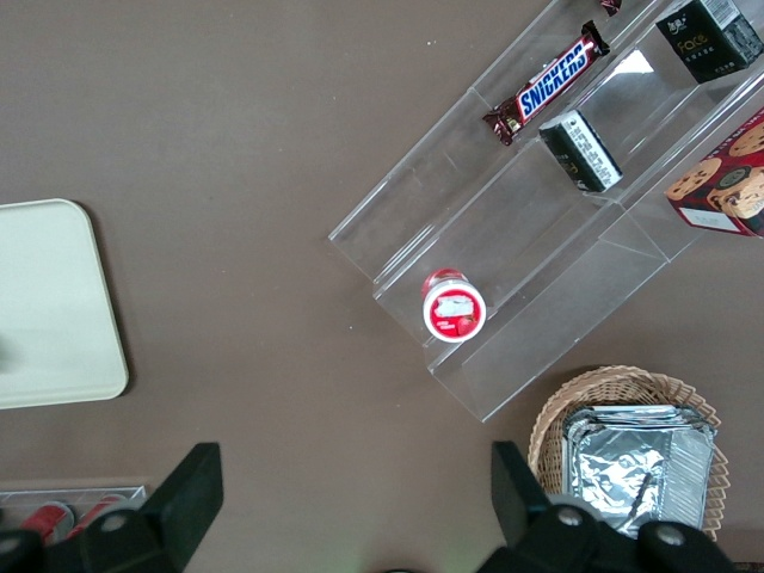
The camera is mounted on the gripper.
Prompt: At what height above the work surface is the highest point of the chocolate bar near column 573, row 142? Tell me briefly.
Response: Its top is 14.4 centimeters up.

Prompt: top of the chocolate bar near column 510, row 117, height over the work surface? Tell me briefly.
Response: It reaches 5.1 centimeters.

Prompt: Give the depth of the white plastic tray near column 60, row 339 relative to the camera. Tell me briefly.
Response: Estimated at 60.4 centimeters.

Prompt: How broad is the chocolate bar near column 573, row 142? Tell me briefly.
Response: I'd say 4.1 centimeters.

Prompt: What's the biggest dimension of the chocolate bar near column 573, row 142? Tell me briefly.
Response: It's 7.7 centimeters long.

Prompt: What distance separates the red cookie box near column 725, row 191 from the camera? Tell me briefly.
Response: The camera is 33.0 centimeters from the red cookie box near column 725, row 191.

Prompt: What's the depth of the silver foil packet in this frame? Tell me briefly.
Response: Roughly 54.8 centimeters.

